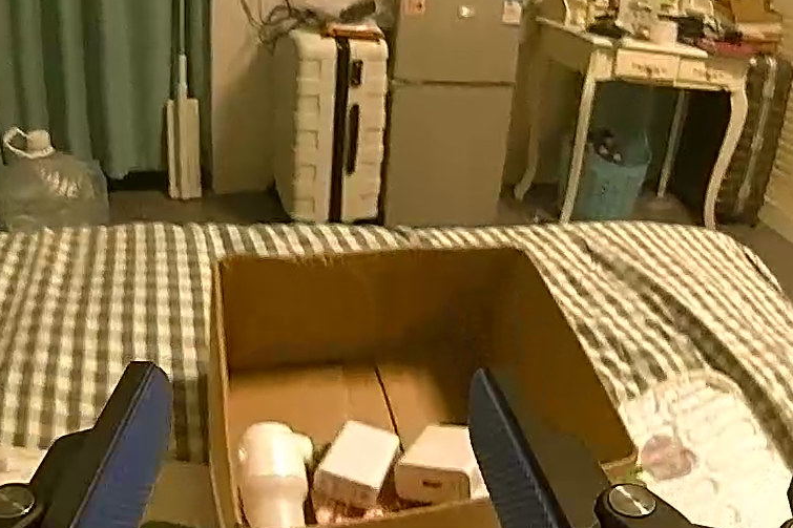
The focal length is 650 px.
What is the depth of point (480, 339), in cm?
47.2
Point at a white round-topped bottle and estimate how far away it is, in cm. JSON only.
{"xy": [273, 465], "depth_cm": 34.0}
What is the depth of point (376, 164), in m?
1.89
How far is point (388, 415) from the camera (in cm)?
42.6
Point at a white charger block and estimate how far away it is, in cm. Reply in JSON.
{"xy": [359, 465], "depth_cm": 35.7}
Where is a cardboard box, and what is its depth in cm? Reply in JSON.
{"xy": [572, 365], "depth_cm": 36.0}
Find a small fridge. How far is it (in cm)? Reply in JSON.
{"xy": [452, 103], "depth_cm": 187.1}
